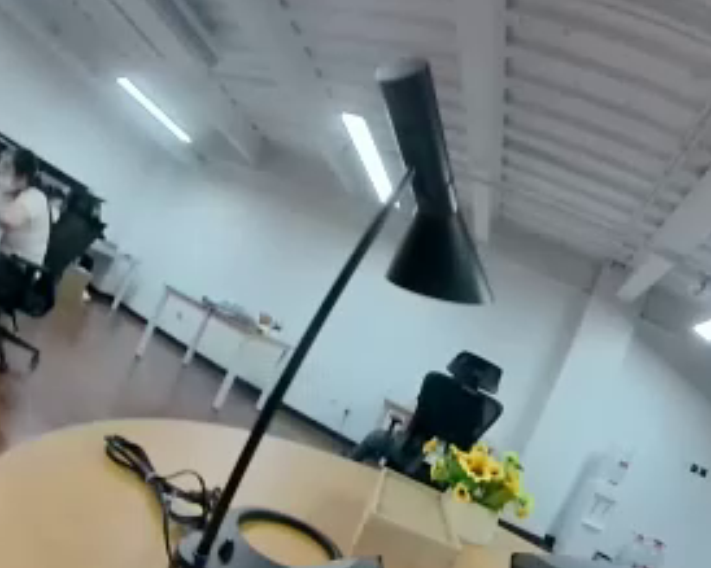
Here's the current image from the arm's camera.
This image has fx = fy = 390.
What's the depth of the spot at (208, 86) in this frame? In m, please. Approximately 4.479 metres
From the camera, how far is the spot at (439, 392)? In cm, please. Approximately 225.1 centimetres
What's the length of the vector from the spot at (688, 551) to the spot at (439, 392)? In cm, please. Approximately 357.2 centimetres
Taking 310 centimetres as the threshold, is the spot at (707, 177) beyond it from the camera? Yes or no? No
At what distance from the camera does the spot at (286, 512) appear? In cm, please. Approximately 50.2 centimetres
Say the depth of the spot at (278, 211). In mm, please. Approximately 5145 millimetres
